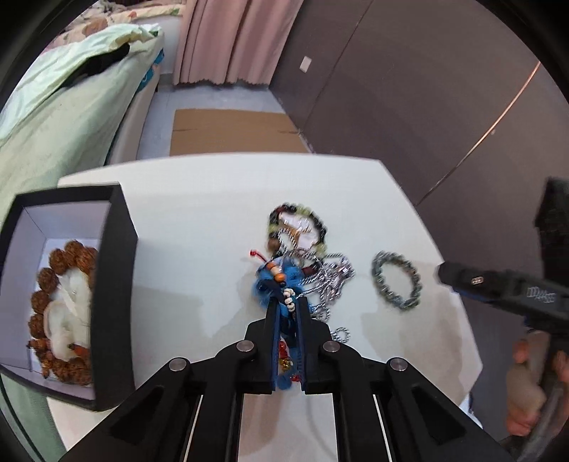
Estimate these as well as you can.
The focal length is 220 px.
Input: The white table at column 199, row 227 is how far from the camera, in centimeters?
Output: 16.4 cm
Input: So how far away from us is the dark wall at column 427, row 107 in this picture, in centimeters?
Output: 47.0 cm
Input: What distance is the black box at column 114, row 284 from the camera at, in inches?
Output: 3.5 in
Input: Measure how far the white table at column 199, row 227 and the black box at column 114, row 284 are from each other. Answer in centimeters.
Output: 8.5 cm
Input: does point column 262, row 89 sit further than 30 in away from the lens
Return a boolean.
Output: true
